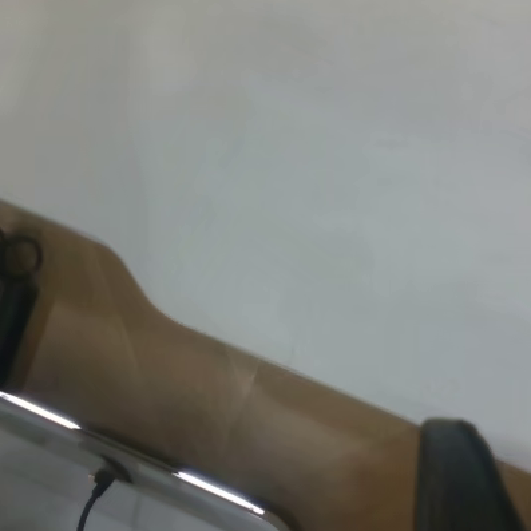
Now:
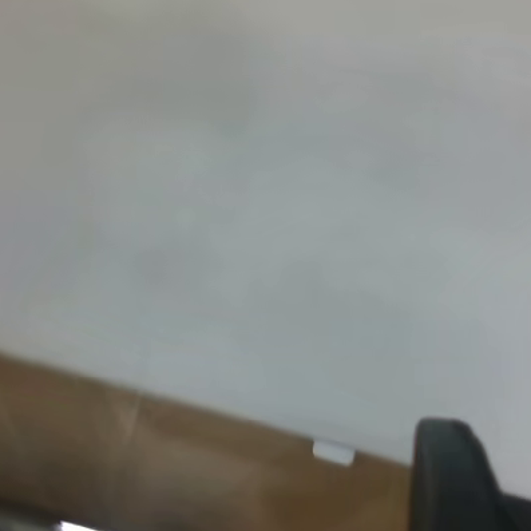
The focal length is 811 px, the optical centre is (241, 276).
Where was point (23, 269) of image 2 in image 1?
[194, 247]
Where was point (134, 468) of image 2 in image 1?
[246, 429]
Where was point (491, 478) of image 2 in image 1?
on the gripper
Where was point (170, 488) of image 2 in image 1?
[278, 453]
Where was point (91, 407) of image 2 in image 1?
[213, 365]
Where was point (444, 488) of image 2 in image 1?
on the gripper
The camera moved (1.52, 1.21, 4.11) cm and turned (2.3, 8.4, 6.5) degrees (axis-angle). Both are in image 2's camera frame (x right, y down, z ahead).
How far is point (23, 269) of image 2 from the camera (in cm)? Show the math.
In image 1: (194, 247)
Lens distortion: small
Without the rotation = (194, 247) rotated by (-2.3, -8.4, -6.5) degrees = (72, 292)
Disparity in x = 72 - 23 = 49 px
Pixels from centre = 72 - 241 = -169 px
Depth = (focal length × move right - pixels from centre × move ahead) / disparity = (811 × 1.52 - (-169) × 4.11) / 49 = (1232.72 - (-694.59)) / 49 = 1927.31 / 49 = 39.3 cm
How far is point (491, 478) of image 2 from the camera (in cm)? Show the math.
In image 1: it moves with the camera, so can't triangulate
Estimated depth ≈ 10.3 cm
